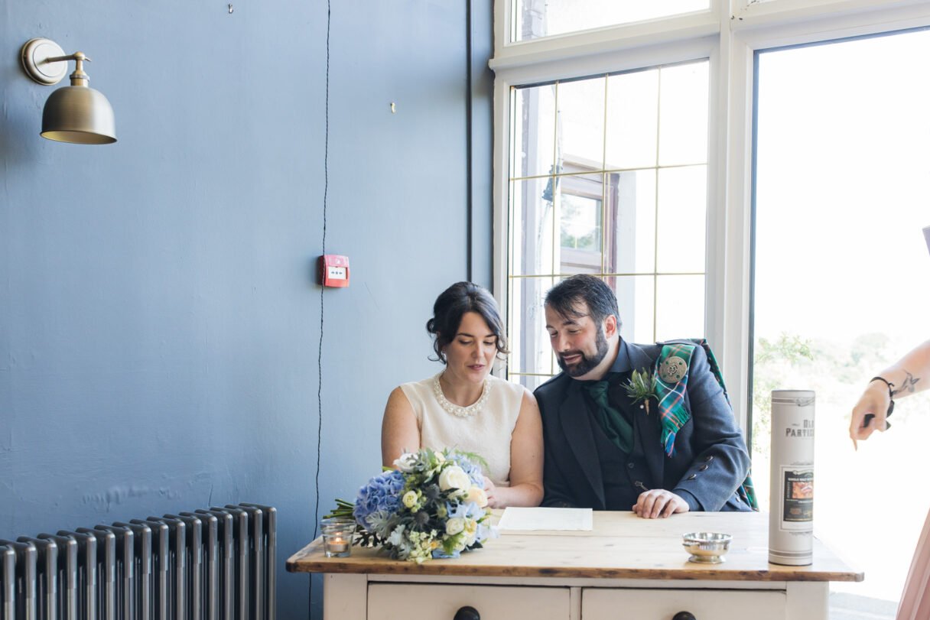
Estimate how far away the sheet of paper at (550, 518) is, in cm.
186.2
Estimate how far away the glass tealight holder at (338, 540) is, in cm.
157.9
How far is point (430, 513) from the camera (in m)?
1.54
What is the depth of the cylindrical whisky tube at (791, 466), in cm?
147.8
